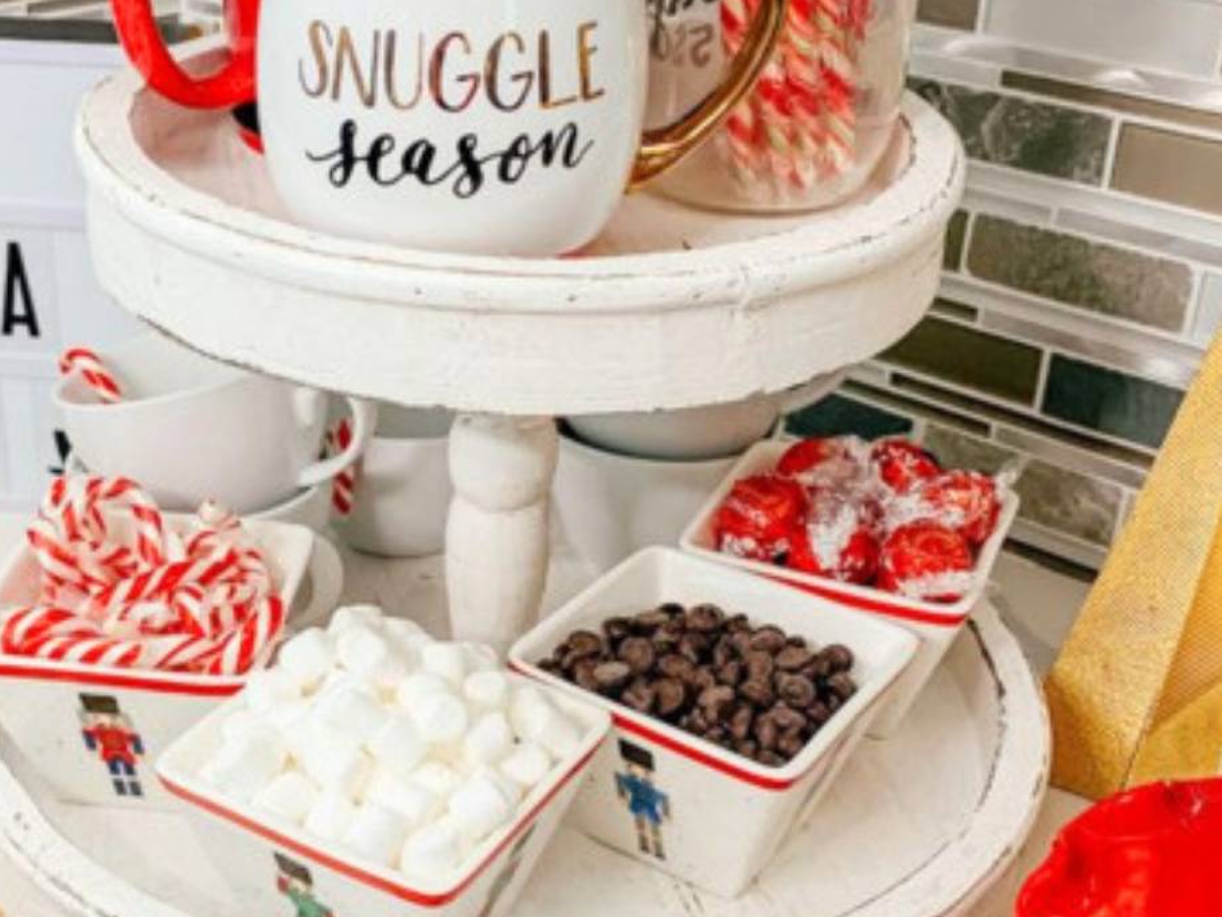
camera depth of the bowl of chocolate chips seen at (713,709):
0.750 m
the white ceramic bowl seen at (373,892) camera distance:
0.695 m
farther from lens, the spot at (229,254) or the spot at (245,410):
the spot at (245,410)
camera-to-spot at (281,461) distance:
0.881 m
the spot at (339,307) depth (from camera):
0.710 m
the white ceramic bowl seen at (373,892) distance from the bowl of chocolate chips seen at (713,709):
0.111 m
